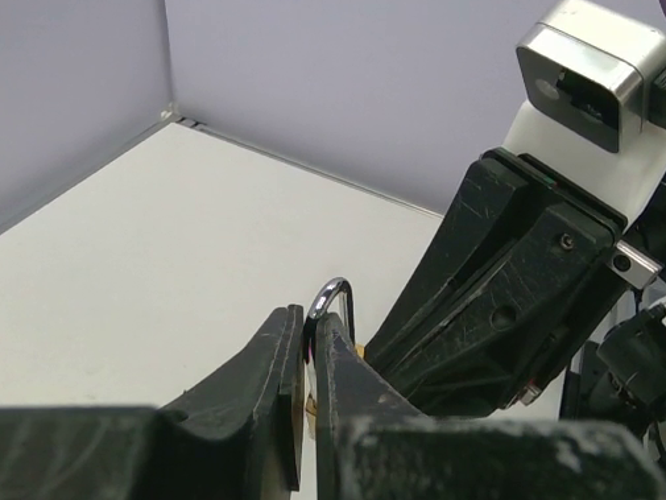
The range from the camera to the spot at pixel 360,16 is 71 cm.
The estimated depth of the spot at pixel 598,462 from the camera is 3 cm.
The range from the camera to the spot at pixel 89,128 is 78 cm.
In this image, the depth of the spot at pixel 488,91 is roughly 70 cm.
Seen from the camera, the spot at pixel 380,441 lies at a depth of 3 cm.
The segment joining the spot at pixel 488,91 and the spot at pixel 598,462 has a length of 73 cm.
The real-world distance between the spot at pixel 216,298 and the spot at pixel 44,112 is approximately 36 cm.
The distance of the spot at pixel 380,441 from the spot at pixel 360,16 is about 76 cm.
